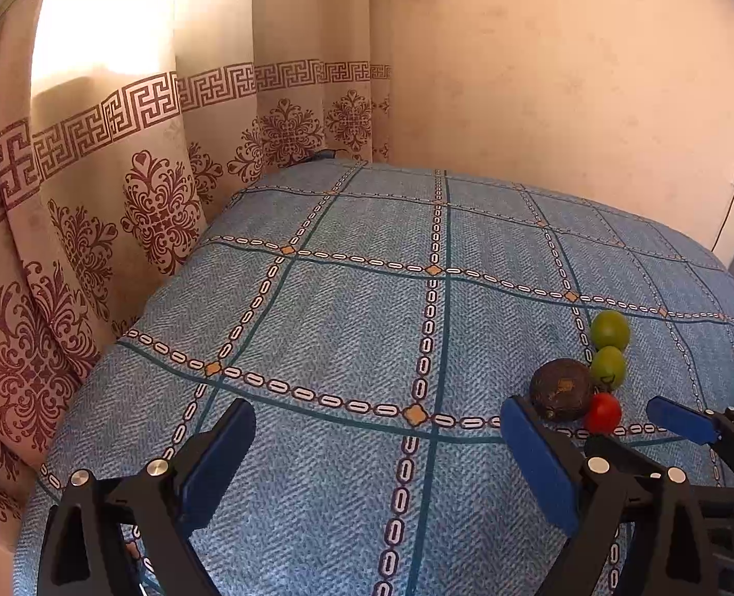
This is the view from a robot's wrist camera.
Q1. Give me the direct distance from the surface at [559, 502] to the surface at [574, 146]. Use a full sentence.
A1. The distance separating the surface at [559, 502] and the surface at [574, 146] is roughly 1170 mm.

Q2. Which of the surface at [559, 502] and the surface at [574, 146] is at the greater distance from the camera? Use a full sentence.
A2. Between the surface at [559, 502] and the surface at [574, 146], the more distant from the lens is the surface at [574, 146].

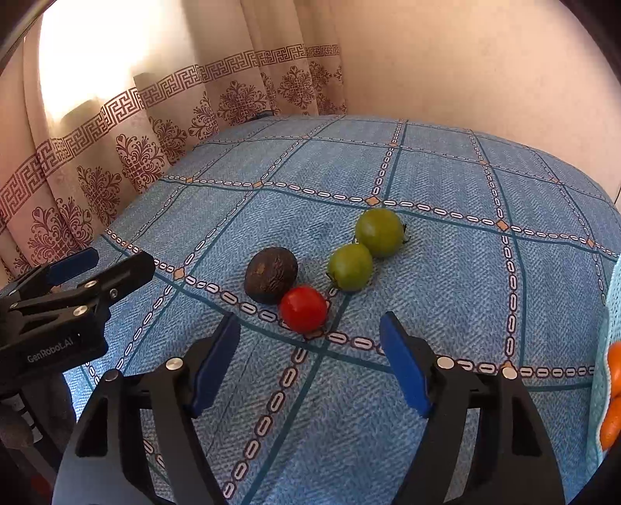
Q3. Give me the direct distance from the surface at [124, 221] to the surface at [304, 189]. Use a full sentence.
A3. The distance separating the surface at [124, 221] and the surface at [304, 189] is roughly 266 mm.

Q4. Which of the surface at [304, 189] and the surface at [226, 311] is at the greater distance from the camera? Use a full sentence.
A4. Between the surface at [304, 189] and the surface at [226, 311], the more distant from the lens is the surface at [304, 189].

